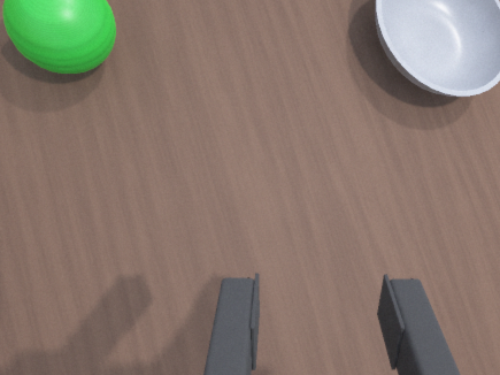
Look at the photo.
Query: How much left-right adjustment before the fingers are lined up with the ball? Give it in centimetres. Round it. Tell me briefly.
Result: It comes to 9 cm left.
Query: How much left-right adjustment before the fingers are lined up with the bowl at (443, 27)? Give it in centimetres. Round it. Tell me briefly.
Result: It comes to 9 cm right.
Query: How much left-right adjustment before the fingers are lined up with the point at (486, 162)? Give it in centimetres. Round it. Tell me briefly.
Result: It comes to 11 cm right.
